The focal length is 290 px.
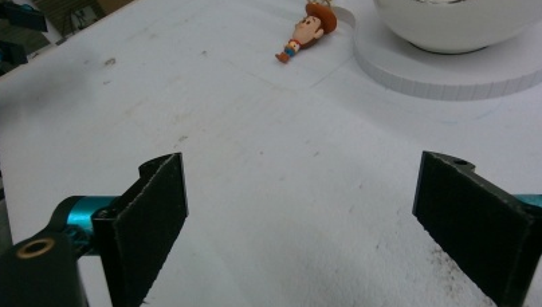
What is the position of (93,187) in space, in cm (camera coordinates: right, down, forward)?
(-15.8, 3.0, 25.6)

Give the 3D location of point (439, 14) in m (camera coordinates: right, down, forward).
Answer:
(0.111, -0.092, 0.193)

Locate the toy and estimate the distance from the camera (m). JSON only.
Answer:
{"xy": [307, 28], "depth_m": 0.298}

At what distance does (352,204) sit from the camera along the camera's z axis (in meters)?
0.188

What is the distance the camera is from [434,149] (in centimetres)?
20.0

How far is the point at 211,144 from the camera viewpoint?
0.255 m

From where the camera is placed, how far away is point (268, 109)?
0.265 metres

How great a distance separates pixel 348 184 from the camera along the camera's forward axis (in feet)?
0.650

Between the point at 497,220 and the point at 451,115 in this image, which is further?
the point at 451,115

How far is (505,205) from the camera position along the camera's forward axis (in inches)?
2.64

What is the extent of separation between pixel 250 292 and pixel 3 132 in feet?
1.295

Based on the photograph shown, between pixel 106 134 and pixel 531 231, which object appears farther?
pixel 106 134

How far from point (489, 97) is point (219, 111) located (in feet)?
0.722

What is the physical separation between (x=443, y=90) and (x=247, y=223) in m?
0.176

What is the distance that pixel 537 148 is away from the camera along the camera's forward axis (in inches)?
7.24

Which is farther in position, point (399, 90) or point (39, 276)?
point (399, 90)

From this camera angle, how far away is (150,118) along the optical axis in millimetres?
301

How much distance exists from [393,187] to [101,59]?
43.8 cm
